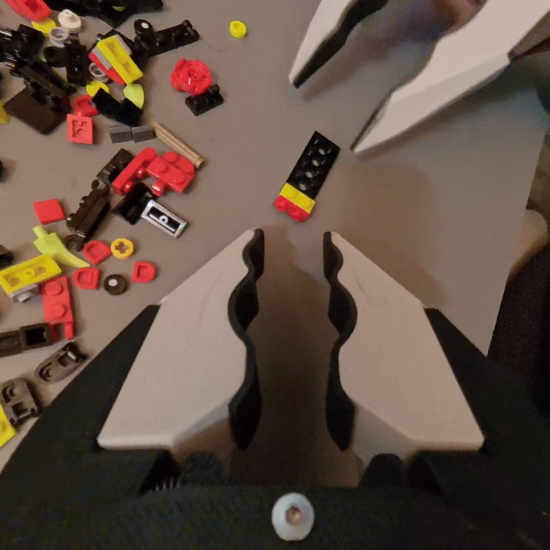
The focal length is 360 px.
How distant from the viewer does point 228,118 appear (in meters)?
0.170

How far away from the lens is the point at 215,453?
70mm

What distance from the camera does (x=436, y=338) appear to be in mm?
83

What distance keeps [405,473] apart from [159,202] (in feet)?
0.428

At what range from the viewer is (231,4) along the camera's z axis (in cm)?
18.5

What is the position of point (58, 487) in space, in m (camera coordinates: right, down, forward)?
(-0.034, 0.034, 0.060)

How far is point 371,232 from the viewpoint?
180 mm

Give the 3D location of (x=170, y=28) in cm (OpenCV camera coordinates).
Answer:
(-4.7, -11.3, 16.6)

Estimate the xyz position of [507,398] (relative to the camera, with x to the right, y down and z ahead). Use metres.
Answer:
(0.046, 0.024, 0.068)

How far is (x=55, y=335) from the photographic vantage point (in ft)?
0.420

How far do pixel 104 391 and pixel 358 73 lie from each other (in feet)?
0.676

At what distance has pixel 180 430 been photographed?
0.067 metres

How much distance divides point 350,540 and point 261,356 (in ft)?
0.338

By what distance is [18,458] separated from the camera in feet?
0.212

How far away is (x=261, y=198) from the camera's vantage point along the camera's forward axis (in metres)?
0.166
